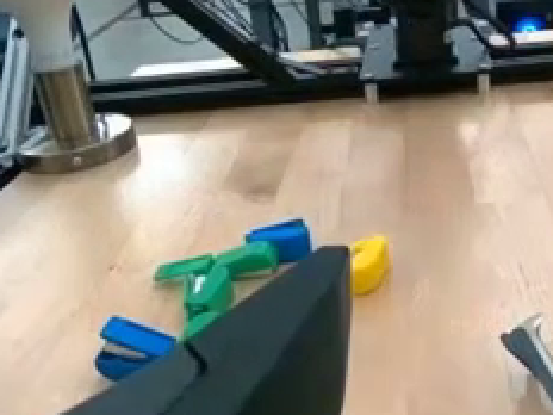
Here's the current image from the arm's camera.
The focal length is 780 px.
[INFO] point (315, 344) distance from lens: 88 mm
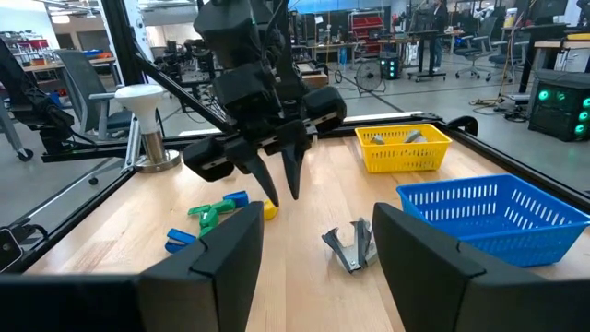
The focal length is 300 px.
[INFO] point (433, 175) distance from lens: 537 mm
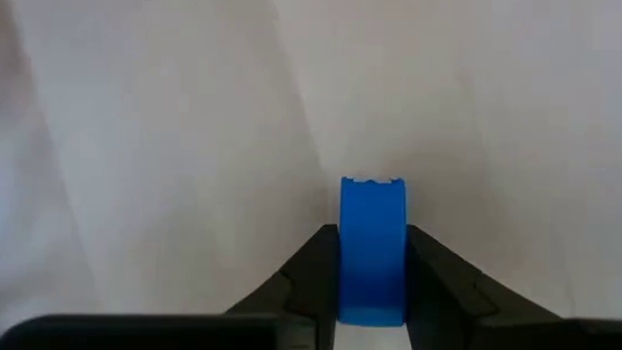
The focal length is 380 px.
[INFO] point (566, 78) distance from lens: 98 mm
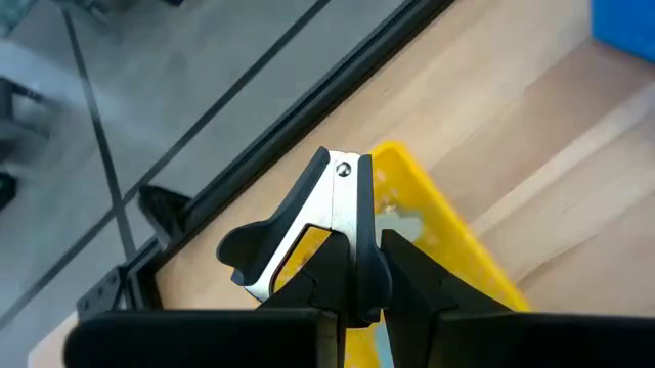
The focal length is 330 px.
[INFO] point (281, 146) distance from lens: 304 mm
